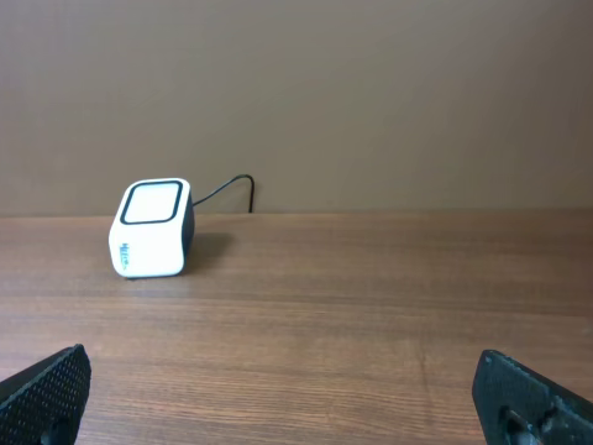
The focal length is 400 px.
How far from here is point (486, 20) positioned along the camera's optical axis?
0.498m

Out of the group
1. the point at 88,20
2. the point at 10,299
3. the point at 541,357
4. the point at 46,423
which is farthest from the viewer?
the point at 88,20

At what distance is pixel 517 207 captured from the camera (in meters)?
0.605

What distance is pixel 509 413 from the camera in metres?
0.082

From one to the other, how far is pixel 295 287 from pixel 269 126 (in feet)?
0.825

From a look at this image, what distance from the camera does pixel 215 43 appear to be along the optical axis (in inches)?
21.07

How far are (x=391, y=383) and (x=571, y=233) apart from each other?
36.8 centimetres

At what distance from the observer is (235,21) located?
0.521 meters

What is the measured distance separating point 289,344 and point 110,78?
0.460 meters

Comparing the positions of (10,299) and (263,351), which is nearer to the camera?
(263,351)

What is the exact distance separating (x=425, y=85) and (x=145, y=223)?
0.404m

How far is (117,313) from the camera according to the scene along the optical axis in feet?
1.391

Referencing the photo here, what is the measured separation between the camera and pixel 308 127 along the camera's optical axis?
22.71 inches

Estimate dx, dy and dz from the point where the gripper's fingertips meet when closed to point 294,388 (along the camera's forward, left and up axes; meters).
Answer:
(0.227, -0.002, -0.099)

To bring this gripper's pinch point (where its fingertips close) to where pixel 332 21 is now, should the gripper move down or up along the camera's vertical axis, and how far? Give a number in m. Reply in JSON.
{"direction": "up", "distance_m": 0.292}

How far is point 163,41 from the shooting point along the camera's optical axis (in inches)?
21.24

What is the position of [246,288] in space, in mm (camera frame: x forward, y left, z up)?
(455, 57, -75)

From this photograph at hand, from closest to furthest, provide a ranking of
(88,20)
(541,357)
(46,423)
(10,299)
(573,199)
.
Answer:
1. (46,423)
2. (541,357)
3. (10,299)
4. (88,20)
5. (573,199)

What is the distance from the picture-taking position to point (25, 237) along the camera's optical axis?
61.2 cm

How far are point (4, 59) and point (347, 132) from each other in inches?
20.30

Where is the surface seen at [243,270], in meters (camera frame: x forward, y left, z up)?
(0.489, 0.065, -0.058)

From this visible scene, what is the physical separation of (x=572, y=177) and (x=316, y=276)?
15.89 inches

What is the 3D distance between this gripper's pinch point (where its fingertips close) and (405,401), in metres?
0.250

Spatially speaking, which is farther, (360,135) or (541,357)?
(360,135)

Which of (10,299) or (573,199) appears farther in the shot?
(573,199)

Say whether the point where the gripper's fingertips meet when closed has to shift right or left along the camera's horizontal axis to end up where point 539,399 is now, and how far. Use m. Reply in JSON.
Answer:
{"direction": "right", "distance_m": 0.048}

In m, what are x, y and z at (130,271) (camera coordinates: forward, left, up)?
(0.478, 0.202, -0.059)
